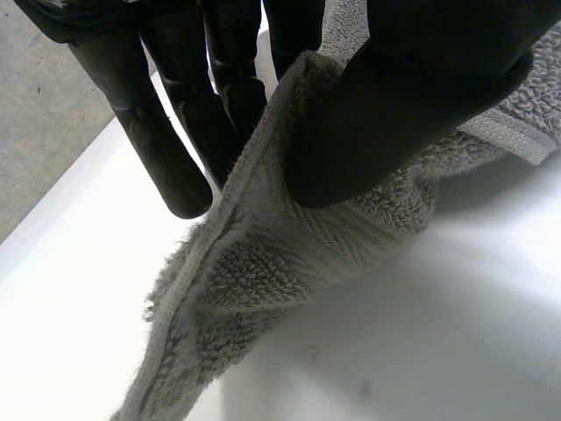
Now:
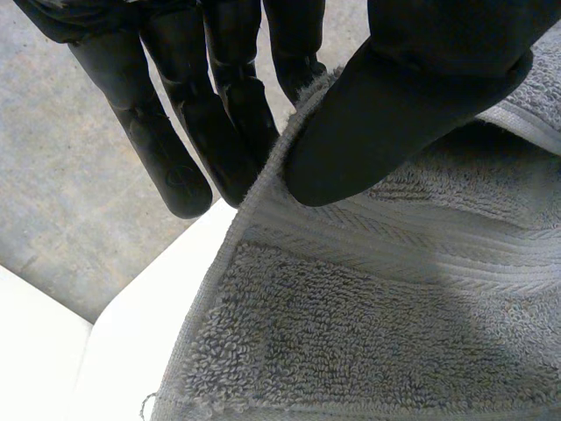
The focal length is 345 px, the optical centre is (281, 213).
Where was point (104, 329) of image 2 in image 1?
out of view
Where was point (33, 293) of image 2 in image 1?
out of view
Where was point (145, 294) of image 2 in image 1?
[1, 271]
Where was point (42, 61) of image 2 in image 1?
out of view
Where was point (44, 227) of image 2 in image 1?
out of view
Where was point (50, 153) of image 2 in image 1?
out of view
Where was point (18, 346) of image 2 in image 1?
out of view
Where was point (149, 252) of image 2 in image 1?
[0, 227]
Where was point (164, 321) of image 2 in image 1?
[24, 291]
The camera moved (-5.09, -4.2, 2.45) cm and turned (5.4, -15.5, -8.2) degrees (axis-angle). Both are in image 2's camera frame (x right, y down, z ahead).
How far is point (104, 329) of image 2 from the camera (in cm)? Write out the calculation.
In image 1: out of view, so can't triangulate
Estimated depth ≈ 52.8 cm
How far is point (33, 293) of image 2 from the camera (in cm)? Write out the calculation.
In image 1: out of view, so can't triangulate
Estimated depth ≈ 53.2 cm
